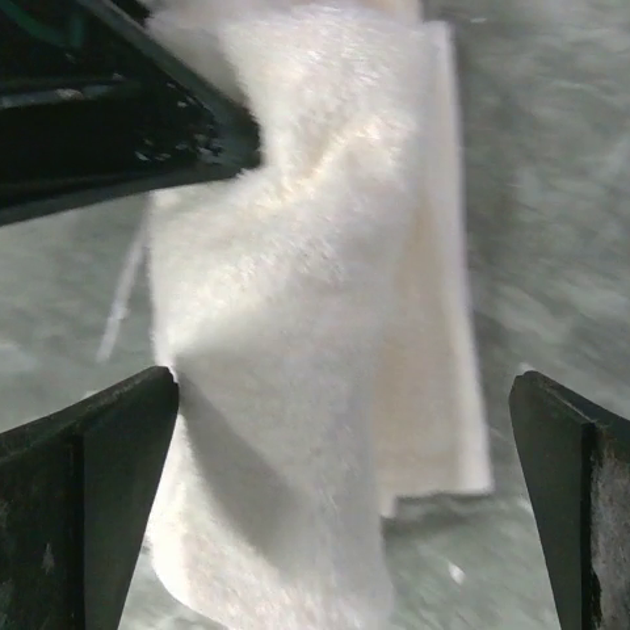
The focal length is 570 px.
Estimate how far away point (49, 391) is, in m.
0.245
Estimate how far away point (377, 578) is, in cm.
15.2
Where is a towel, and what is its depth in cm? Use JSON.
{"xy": [314, 337], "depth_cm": 14.2}
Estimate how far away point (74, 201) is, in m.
0.130
